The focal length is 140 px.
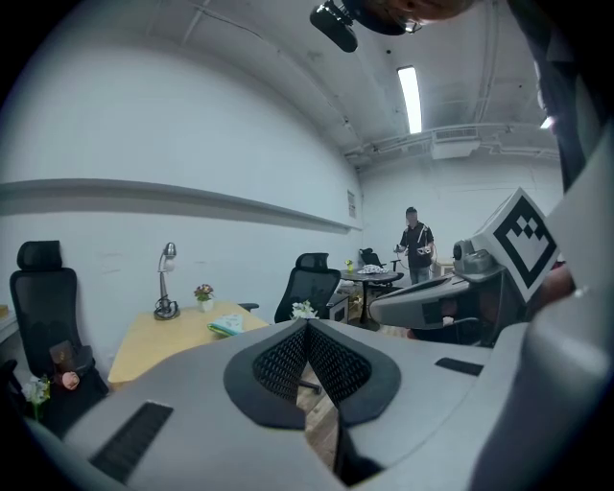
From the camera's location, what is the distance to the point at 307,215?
5.796ft

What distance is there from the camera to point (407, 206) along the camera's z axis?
8.900 feet

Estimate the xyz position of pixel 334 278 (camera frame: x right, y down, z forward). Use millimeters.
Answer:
(208, 229, 1040)

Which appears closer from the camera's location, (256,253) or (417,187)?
(256,253)

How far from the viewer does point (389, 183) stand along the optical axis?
114.63 inches

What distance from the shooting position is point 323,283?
1.072 m

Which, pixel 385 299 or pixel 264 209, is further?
pixel 264 209

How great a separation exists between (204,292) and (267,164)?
122.6 cm

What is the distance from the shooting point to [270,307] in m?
1.410

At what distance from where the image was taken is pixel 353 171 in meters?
3.078

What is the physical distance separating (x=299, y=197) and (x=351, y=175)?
2020 millimetres

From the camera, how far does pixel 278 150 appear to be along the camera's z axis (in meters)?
1.382

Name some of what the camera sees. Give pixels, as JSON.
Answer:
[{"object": "person", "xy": [414, 245]}]

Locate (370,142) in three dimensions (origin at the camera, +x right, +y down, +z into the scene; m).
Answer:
(1.252, -2.041, 2.305)

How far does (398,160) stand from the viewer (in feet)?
8.965

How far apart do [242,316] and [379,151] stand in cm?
343.8

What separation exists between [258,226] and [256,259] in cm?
31.5

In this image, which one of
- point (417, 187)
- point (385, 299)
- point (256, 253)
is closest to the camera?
point (385, 299)
